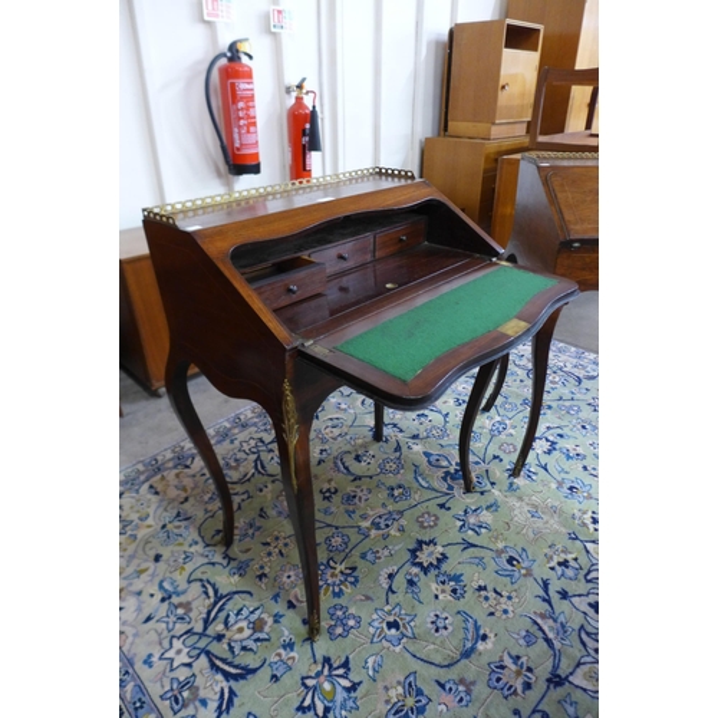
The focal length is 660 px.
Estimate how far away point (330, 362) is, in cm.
141.2
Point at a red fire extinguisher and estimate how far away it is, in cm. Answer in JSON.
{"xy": [236, 109], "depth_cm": 259.1}
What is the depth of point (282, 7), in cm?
270.0
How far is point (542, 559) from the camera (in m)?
1.919
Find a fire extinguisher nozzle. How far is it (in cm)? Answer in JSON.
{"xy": [313, 131], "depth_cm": 287.2}
